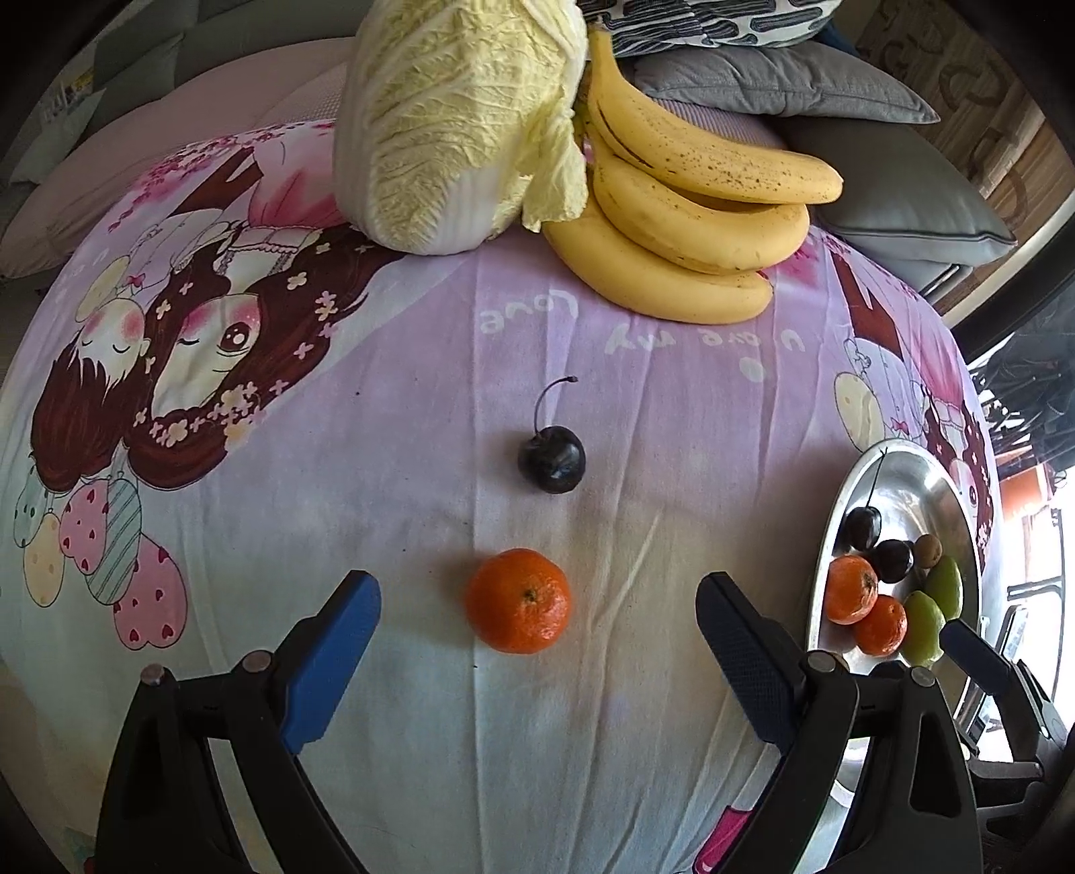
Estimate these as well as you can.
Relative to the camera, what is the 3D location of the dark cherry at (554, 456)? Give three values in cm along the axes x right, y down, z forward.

[0.8, -0.2, 16.8]

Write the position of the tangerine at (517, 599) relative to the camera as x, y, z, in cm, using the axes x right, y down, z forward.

[-0.7, 4.8, 13.8]

